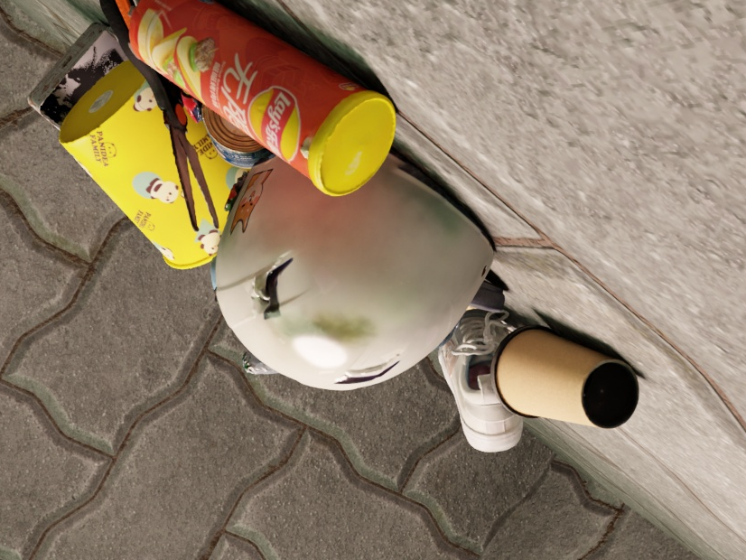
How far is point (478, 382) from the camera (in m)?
0.899
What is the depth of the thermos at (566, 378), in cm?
77.6
